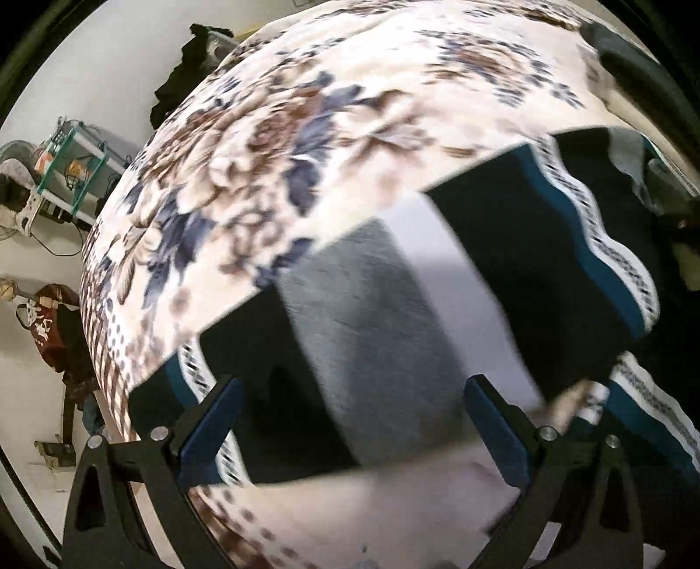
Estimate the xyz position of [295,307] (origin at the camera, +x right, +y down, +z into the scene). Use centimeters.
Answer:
(-3.1, 0.6, 14.6)

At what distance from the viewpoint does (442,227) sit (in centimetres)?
13.9

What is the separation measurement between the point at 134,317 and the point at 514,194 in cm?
33.5

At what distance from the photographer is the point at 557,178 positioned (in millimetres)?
133

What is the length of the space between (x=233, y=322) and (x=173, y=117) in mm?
525

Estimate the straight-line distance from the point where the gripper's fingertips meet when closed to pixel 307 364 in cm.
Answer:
2.3

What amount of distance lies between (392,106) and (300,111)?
0.298ft

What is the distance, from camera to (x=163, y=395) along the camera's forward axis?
15.3 cm

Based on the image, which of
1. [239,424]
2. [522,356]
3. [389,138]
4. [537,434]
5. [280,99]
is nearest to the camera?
[537,434]

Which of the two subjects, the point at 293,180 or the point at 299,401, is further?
the point at 293,180

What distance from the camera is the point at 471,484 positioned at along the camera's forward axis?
110 mm

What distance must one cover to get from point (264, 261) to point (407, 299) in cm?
10.0

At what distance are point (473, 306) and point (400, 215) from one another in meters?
0.07

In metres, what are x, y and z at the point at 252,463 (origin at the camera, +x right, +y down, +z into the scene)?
(-0.060, 0.100, 0.130)

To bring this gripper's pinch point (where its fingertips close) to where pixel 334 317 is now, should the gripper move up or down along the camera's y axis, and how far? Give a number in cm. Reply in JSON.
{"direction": "up", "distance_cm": 2.4}

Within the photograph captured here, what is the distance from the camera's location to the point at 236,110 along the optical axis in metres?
0.25

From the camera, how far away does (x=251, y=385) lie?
0.14 meters

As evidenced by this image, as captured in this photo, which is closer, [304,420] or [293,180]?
[304,420]

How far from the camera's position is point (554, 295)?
116 millimetres

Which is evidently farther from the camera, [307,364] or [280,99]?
[280,99]

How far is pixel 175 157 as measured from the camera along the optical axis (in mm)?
261

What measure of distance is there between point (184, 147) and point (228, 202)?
173mm

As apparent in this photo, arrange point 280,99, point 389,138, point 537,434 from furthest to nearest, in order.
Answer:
1. point 280,99
2. point 389,138
3. point 537,434

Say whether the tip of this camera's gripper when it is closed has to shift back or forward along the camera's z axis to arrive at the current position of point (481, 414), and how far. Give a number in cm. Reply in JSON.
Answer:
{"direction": "back", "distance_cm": 3.8}

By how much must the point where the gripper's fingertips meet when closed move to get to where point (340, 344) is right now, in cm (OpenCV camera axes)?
(-0.5, -1.1, 0.3)

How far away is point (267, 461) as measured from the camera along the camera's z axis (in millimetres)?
129

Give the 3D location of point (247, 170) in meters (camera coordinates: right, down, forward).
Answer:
(-0.092, -0.112, 0.206)
